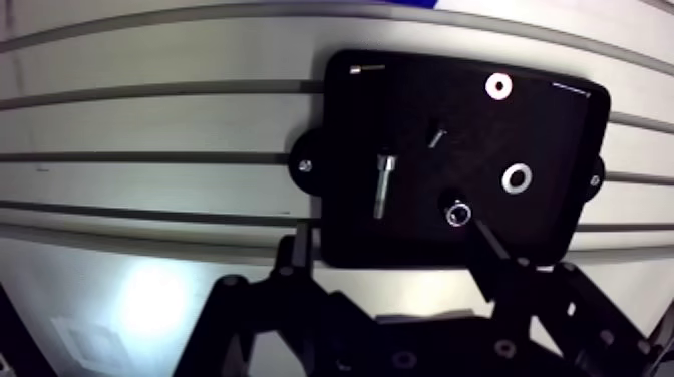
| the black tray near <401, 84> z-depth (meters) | 0.227 |
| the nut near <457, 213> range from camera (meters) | 0.261 |
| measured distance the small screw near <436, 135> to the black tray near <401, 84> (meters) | 0.040 |
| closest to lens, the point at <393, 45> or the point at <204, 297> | point at <393, 45> |
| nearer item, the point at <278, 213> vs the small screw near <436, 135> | small screw near <436, 135> |
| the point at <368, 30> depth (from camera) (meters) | 0.217 |
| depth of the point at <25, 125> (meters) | 0.250 |
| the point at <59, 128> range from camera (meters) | 0.251 |
